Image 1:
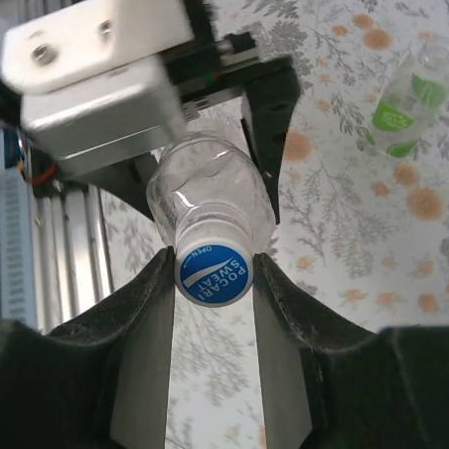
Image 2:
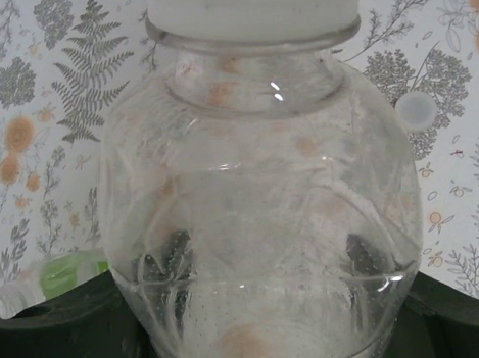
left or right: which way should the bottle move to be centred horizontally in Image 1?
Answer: Left
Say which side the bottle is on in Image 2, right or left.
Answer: Left
